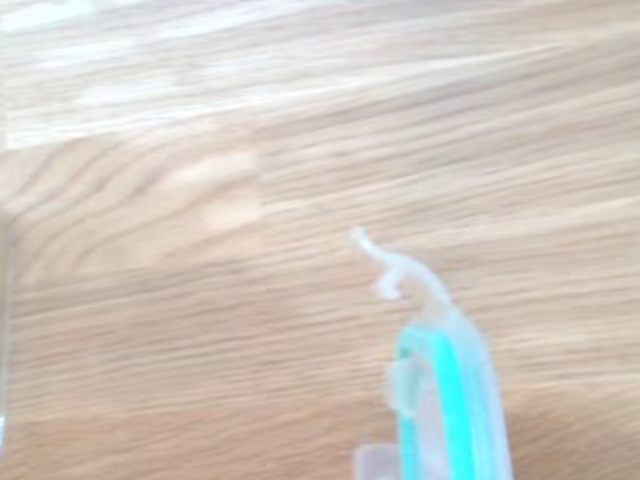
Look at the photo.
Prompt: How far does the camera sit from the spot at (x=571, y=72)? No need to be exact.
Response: 288 mm

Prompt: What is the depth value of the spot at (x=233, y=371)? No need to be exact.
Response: 316 mm

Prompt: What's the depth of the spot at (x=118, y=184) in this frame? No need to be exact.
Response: 336 mm

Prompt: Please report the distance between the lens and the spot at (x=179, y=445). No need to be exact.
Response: 320 mm

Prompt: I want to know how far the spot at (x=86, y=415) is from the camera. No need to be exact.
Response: 333 mm

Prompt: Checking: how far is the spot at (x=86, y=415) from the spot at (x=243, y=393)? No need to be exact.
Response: 61 mm

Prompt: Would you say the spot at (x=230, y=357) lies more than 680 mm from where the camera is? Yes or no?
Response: No

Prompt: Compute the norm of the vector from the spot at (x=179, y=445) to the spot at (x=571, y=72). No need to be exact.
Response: 174 mm

